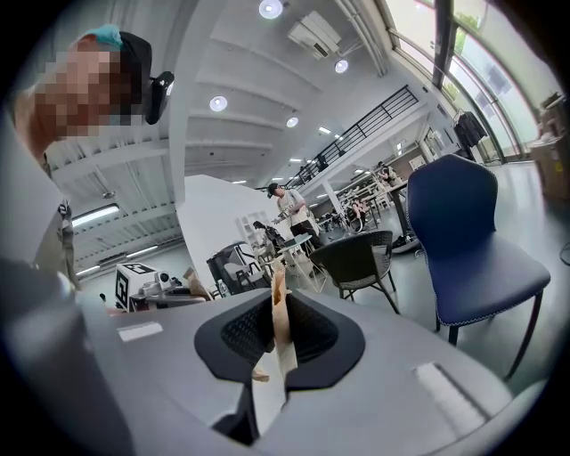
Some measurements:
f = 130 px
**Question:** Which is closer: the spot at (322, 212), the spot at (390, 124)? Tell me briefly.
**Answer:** The spot at (390, 124), it seems.

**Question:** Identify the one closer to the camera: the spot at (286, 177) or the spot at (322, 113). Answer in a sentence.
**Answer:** The spot at (322, 113) is nearer.

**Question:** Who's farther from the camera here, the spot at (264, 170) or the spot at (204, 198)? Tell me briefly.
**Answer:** Farther: the spot at (264, 170)

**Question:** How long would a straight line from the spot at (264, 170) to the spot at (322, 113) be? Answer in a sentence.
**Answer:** They're about 4.61 m apart.

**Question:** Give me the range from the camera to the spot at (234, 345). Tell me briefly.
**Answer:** Maybe 0.06 m.

